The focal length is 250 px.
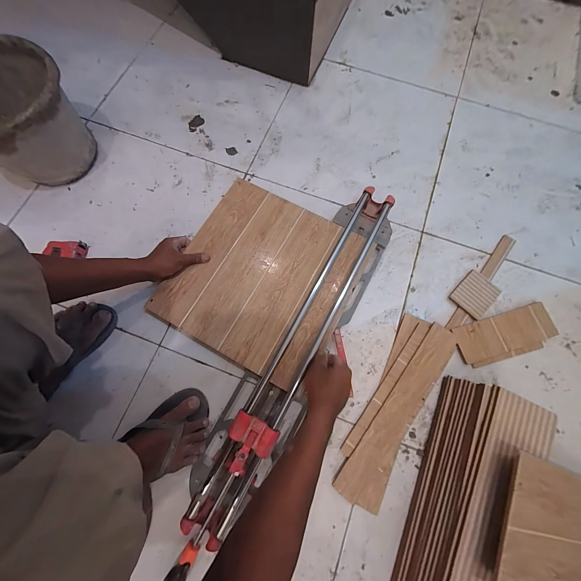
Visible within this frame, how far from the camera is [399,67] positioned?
79.8 centimetres

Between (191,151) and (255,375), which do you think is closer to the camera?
(255,375)

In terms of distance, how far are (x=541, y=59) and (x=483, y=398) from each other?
113.6cm

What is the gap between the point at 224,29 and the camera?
0.824 m

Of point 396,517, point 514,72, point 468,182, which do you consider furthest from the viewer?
point 514,72

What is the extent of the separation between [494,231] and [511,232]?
4.5 centimetres

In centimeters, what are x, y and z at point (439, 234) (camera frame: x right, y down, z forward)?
(38.9, -14.6, 64.3)

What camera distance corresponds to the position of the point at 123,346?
558 mm

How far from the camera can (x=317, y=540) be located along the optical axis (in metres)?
0.468

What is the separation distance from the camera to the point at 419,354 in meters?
0.536

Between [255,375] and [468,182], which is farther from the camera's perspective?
[468,182]

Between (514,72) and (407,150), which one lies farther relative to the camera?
(514,72)

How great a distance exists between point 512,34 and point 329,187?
0.923 meters

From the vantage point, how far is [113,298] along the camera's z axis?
0.581 m

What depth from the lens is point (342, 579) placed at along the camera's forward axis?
17.90 inches

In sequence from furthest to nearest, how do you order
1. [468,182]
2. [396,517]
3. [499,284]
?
[468,182] > [499,284] > [396,517]

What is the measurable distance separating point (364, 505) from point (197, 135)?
3.201 ft

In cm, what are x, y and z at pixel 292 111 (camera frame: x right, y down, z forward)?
(0.6, -53.7, 73.9)

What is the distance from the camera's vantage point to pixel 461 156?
28.14 inches

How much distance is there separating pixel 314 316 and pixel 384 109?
26.91 inches

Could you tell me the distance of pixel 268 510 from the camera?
0.975 ft

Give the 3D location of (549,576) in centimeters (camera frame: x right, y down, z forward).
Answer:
(38.0, 42.1, 36.3)

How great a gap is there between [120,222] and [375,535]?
2.941 ft
